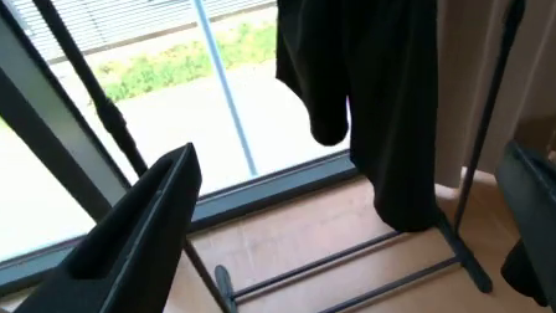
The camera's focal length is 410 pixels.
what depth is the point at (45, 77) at 97.3 centimetres.
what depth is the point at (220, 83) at 117.5 centimetres.
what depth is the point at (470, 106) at 108.7 centimetres.
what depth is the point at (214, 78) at 115.8 centimetres.
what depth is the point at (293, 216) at 146.2 centimetres.
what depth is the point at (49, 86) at 98.4 centimetres.
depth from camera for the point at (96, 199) 113.1 centimetres.
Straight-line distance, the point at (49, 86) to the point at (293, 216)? 83.4 centimetres.
